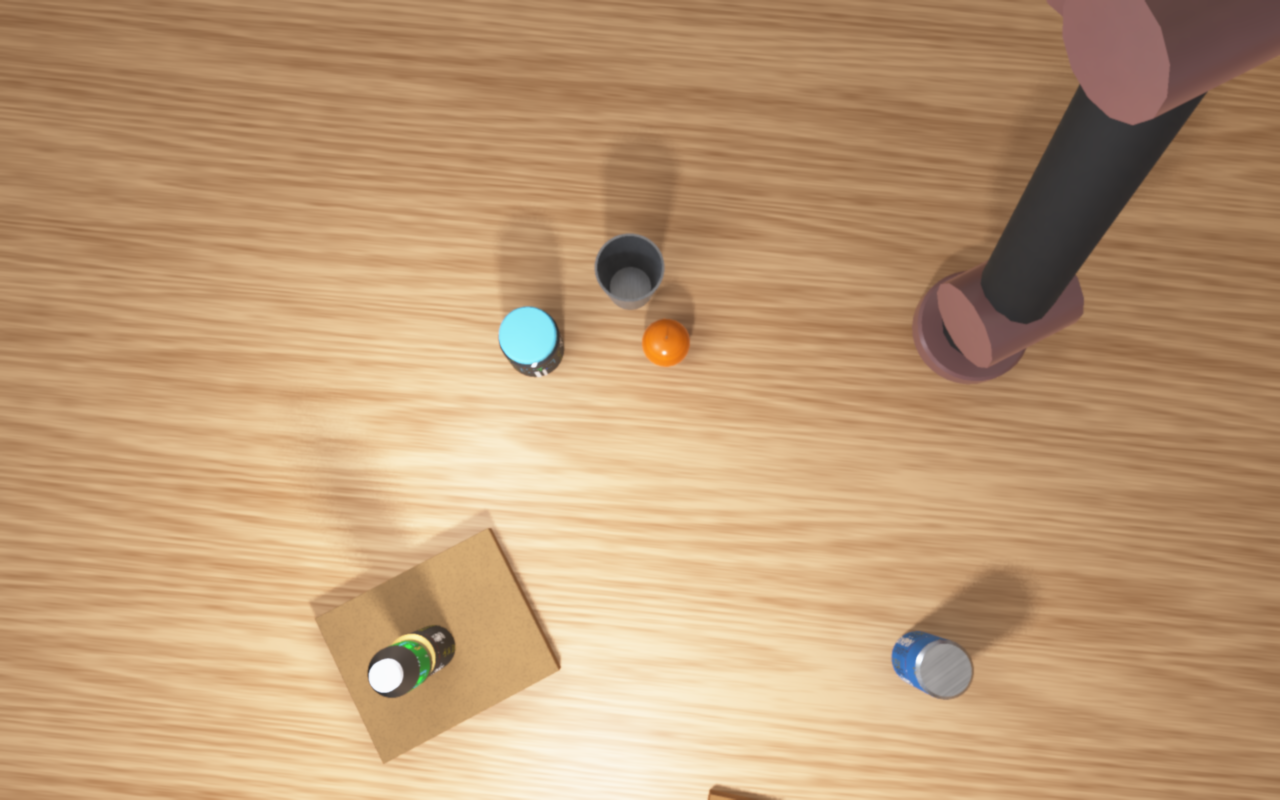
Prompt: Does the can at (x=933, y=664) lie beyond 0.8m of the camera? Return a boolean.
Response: true

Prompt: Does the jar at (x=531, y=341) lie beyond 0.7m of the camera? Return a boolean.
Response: true

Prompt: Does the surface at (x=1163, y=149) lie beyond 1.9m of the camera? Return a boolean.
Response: false

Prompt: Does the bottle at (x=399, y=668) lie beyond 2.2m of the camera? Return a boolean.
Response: false

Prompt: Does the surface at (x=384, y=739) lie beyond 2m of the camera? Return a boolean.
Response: false

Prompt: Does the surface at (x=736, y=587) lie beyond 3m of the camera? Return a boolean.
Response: false

